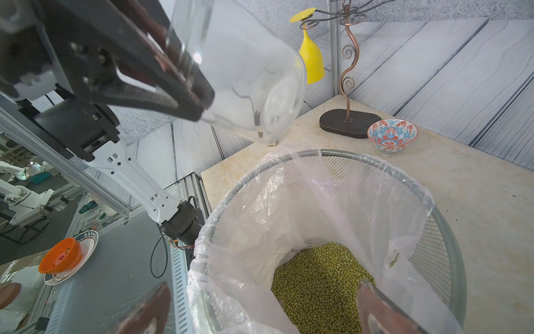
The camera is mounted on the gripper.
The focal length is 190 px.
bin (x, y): (448, 232)
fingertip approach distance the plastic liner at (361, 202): 14.8 cm
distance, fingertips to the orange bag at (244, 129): not in frame
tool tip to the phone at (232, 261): no phone in this image
